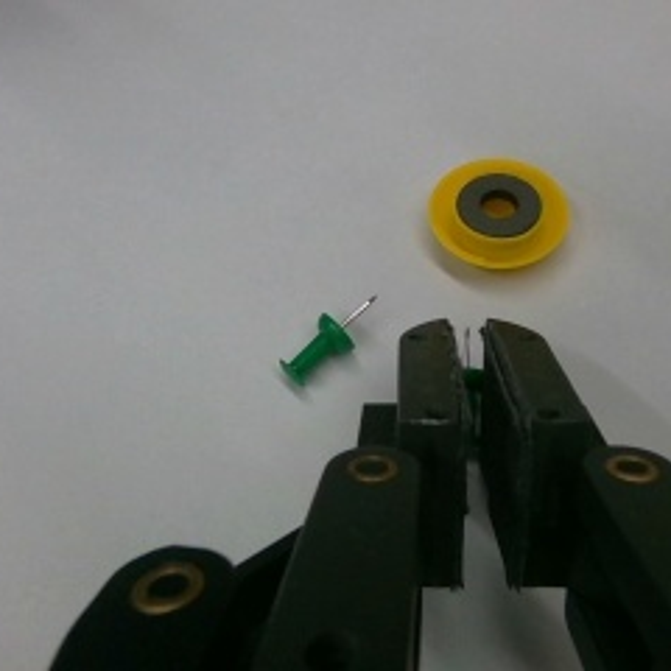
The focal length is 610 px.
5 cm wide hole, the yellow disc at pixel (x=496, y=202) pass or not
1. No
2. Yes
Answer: 2.
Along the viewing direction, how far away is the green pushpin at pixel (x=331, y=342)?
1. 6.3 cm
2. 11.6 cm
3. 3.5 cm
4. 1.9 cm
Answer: 2.
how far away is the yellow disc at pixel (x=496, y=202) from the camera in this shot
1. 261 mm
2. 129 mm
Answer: 2.
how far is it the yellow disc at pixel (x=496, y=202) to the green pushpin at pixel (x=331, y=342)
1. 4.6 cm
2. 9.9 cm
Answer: 1.
